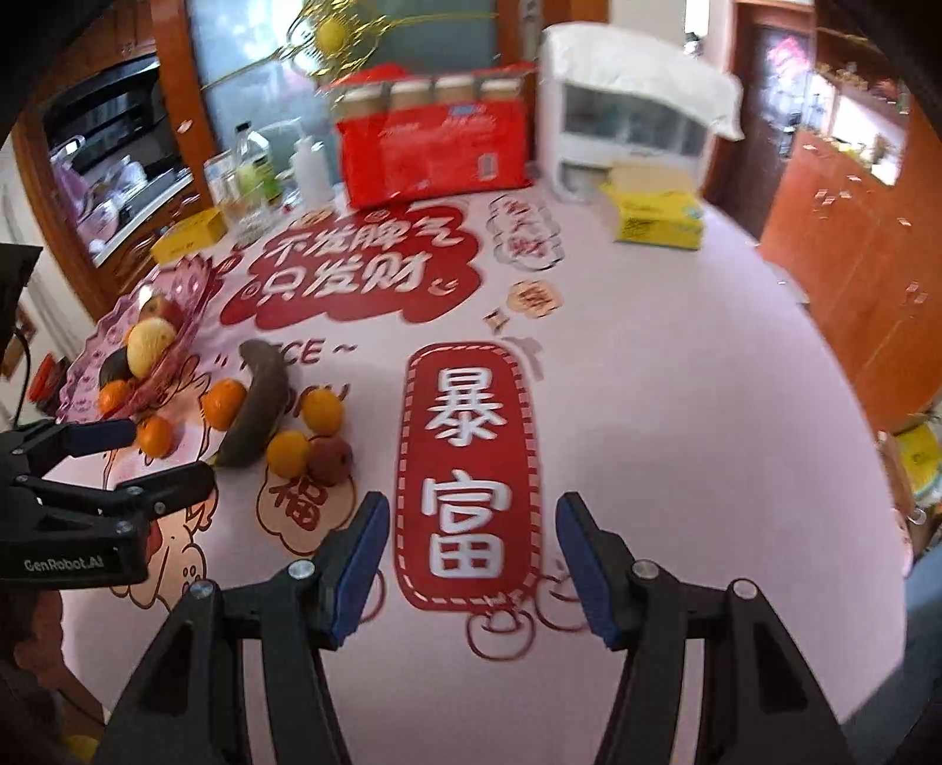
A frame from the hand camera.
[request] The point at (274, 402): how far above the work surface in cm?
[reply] 2.2 cm.
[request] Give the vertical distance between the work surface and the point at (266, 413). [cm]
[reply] 2.2 cm.
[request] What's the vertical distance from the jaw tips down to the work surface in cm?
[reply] 9.3 cm.
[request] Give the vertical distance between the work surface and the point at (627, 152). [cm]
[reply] 10.4 cm.
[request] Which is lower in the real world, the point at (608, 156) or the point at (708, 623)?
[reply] The point at (608, 156).
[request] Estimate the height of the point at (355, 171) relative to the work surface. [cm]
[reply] 7.1 cm.
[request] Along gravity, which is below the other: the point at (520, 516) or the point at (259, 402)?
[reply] The point at (520, 516).
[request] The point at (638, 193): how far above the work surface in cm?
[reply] 6.1 cm.
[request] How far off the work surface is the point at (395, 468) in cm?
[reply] 0.0 cm.
